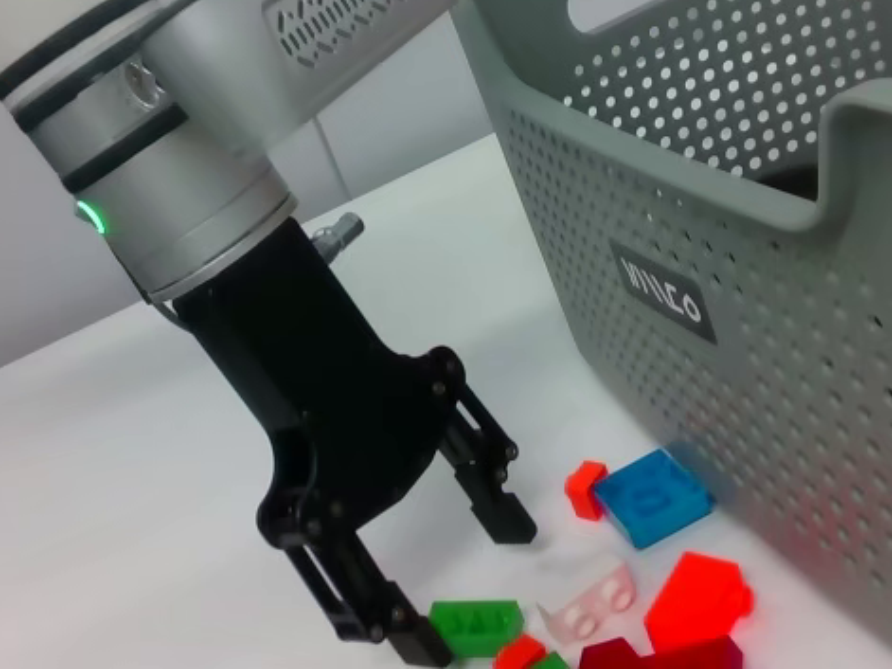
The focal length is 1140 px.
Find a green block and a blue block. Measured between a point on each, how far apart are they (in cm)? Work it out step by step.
Green block: at (481, 626), depth ≈ 39.9 cm
Blue block: at (654, 497), depth ≈ 41.5 cm
Difference across the image ≈ 7.5 cm
Depth difference = 41.5 - 39.9 = 1.6 cm
Distance = √(difference across the image² + depth difference²) = √(7.5² + 1.6²) = 7.7 cm
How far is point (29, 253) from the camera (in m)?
0.825
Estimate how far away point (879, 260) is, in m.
0.243
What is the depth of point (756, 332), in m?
0.312
